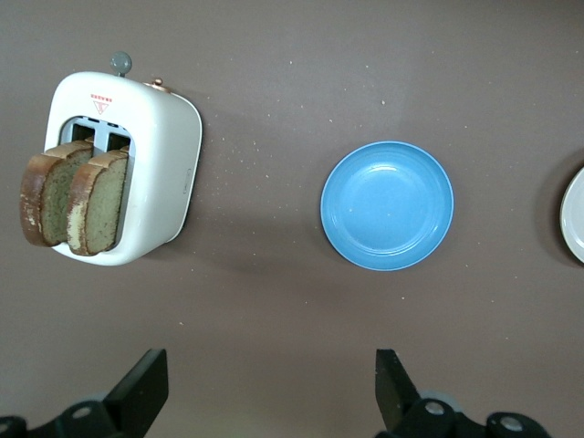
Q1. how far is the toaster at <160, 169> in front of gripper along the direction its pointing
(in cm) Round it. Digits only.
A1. 26

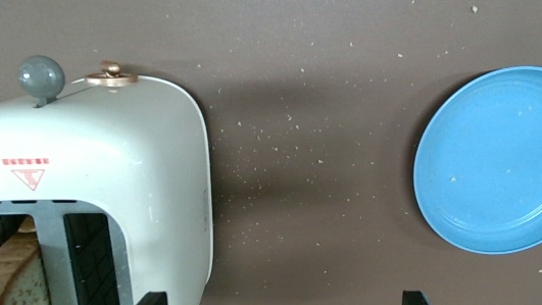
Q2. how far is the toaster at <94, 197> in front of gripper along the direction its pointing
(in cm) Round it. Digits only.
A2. 6

